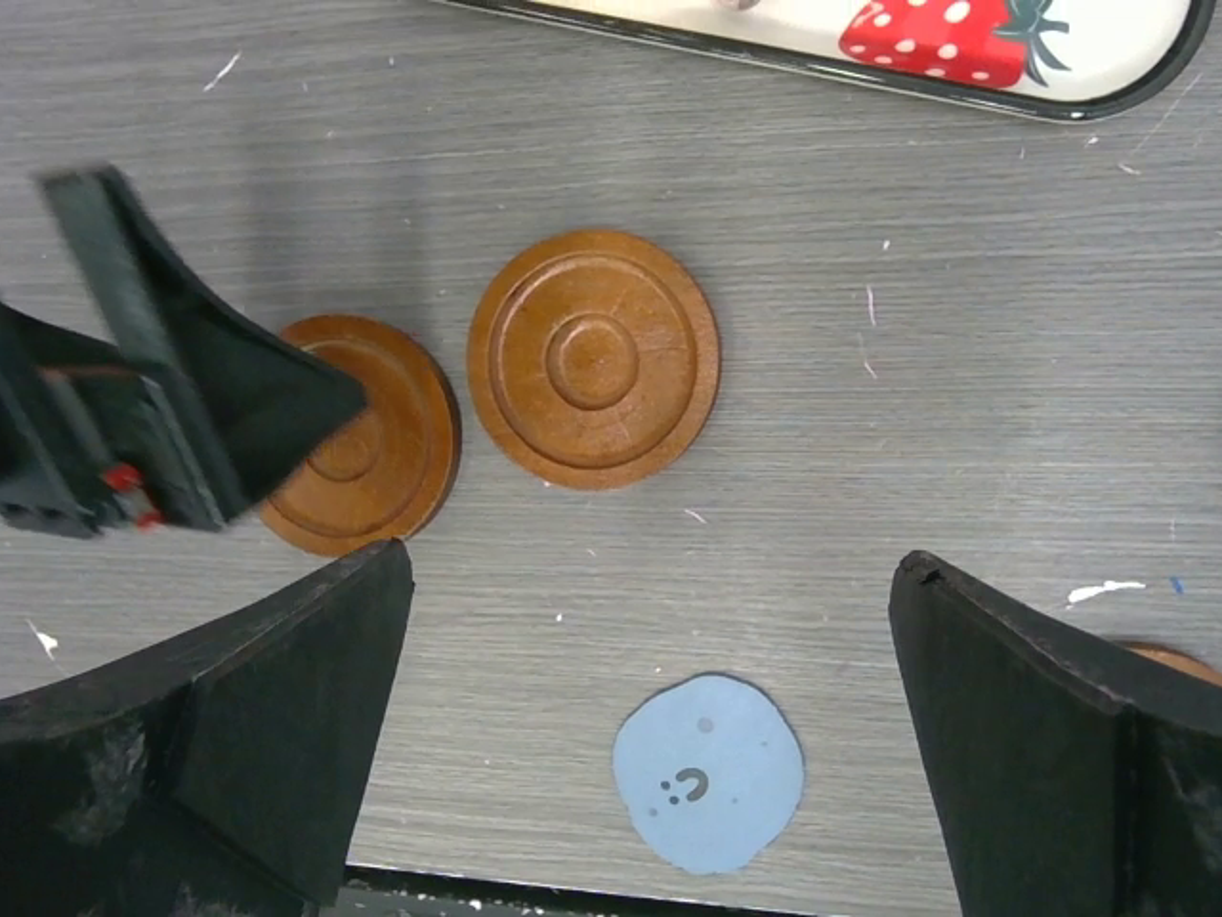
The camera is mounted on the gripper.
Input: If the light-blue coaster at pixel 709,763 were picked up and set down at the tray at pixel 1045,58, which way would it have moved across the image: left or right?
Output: right
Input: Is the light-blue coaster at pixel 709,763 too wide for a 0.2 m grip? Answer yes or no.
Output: No
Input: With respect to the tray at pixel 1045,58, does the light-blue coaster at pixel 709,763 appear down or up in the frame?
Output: down
